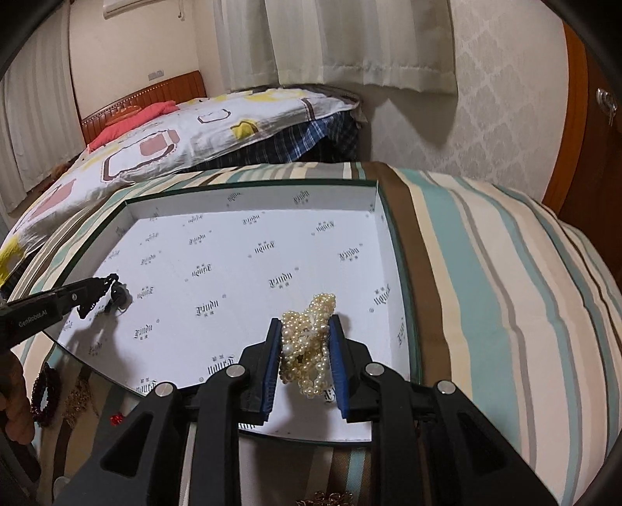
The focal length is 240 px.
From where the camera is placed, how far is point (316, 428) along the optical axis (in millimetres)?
105

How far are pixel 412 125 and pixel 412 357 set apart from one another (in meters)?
0.811

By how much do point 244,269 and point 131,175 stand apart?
55.4 centimetres

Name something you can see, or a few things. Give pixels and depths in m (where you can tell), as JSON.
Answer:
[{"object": "dark red bead bracelet", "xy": [44, 396]}, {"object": "open white box", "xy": [248, 198], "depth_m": 0.241}]

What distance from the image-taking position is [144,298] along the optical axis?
176 mm

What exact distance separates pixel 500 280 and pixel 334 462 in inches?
7.60

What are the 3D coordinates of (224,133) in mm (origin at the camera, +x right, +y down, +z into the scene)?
(-234, -391, 594)

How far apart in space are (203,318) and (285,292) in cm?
6.3

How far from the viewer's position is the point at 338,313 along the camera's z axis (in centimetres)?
15.6

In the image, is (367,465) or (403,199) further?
(403,199)

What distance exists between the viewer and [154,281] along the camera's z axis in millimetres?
189

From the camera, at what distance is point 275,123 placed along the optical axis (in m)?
0.642

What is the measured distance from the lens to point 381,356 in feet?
0.429

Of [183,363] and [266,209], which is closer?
[183,363]

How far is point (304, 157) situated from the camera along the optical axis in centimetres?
73.2

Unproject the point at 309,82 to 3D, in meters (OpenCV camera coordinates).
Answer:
(0.022, -0.747, 0.759)

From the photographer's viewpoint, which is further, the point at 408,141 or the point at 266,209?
the point at 408,141

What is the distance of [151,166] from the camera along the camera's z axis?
0.505 meters
